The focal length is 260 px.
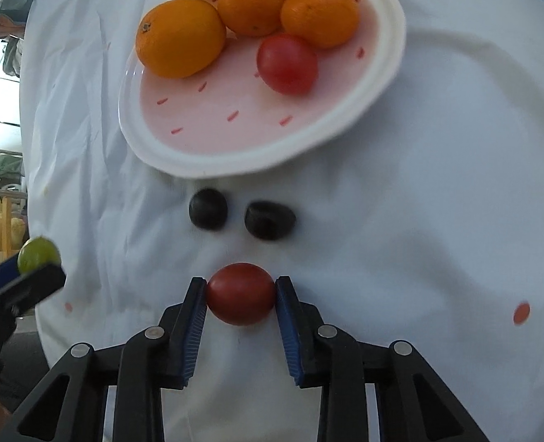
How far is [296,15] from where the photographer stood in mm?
102

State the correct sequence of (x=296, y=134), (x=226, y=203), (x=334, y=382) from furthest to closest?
(x=226, y=203), (x=296, y=134), (x=334, y=382)

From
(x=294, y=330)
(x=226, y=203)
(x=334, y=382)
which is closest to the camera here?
(x=334, y=382)

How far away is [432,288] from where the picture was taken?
0.303 feet

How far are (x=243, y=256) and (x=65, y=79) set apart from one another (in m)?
0.324

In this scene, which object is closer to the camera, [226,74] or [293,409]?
[293,409]

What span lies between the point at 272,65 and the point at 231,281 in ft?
0.349

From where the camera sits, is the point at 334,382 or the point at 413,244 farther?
the point at 413,244

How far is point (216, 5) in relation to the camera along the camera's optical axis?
0.121m

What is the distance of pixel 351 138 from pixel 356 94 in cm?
2.2

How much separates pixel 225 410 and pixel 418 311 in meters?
0.122

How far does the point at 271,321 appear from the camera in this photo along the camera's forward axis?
12.3cm

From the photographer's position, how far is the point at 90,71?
0.186 meters

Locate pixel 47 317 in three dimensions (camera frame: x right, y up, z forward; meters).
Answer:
(-0.241, -0.109, 0.182)

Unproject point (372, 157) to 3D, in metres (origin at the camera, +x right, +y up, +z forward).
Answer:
(0.046, 0.029, 0.108)

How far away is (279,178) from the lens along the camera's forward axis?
12.6 cm

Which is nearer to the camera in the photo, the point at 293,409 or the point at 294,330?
the point at 294,330

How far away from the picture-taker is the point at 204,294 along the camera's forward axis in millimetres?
112

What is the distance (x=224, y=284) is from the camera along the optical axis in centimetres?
11.0

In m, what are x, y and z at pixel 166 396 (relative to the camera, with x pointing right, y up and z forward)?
(-0.070, -0.125, 0.138)

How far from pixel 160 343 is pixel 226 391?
0.273 feet

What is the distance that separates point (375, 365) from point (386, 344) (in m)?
0.037

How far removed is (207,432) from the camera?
0.123 metres
